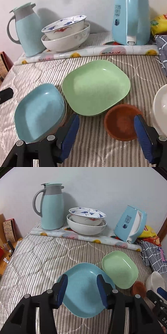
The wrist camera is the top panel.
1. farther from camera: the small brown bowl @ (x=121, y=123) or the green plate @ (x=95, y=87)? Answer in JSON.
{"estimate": "green plate"}
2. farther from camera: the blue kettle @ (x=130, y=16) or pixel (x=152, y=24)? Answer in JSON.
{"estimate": "pixel (x=152, y=24)"}
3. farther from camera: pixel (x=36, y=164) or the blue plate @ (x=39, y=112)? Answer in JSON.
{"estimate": "blue plate @ (x=39, y=112)"}
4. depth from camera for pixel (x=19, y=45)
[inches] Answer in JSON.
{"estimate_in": 23.9}
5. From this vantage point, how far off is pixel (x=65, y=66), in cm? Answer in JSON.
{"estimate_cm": 35.9}
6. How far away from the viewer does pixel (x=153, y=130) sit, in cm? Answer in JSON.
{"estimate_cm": 6.9}
